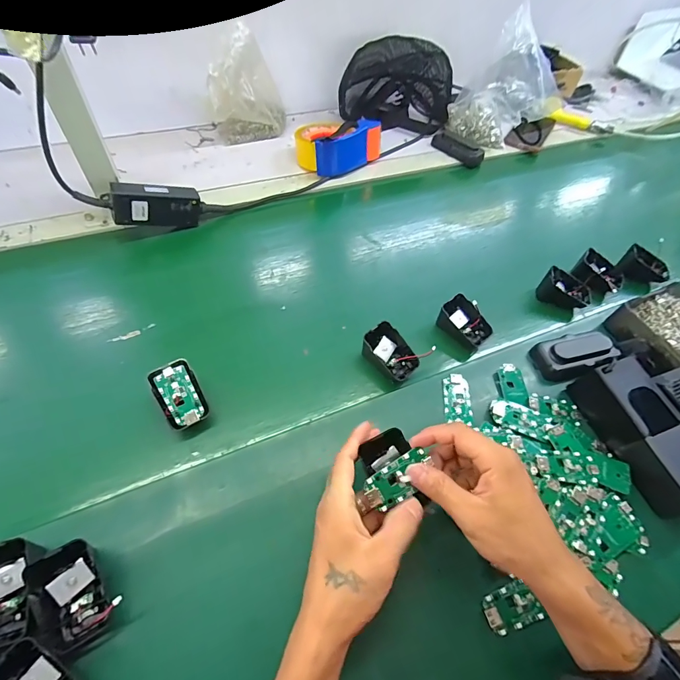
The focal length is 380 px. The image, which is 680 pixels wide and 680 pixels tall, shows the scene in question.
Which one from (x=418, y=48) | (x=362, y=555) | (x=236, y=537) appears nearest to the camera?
(x=362, y=555)

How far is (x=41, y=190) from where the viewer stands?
60.8 centimetres

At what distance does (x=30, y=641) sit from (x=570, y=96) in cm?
130.1

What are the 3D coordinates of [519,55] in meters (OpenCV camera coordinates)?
(0.334, -0.530, 0.704)

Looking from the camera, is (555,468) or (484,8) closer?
(555,468)

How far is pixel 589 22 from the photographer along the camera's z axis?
107.0 cm

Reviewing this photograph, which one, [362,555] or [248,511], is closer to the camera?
[362,555]

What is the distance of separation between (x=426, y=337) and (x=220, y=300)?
351 millimetres

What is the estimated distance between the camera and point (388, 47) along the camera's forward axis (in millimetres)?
745

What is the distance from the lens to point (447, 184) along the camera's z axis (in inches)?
32.11

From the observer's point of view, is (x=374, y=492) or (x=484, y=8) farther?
(x=484, y=8)

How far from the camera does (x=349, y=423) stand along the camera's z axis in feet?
1.347

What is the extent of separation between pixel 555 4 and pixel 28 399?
1.568 metres

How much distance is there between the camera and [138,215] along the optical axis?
0.535 m

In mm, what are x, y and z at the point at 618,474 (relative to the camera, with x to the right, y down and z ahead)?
(290, 140, 393)

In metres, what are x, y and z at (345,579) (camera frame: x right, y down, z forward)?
(0.004, 0.162, 0.254)

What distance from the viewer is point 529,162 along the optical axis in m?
0.842

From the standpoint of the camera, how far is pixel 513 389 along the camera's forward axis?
0.448 meters

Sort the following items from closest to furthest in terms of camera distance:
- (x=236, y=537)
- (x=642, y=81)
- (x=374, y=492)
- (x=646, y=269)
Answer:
1. (x=374, y=492)
2. (x=236, y=537)
3. (x=646, y=269)
4. (x=642, y=81)

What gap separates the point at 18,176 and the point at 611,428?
0.947 meters

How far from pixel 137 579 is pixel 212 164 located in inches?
25.61

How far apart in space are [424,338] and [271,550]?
31.3 cm

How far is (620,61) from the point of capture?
3.552 feet
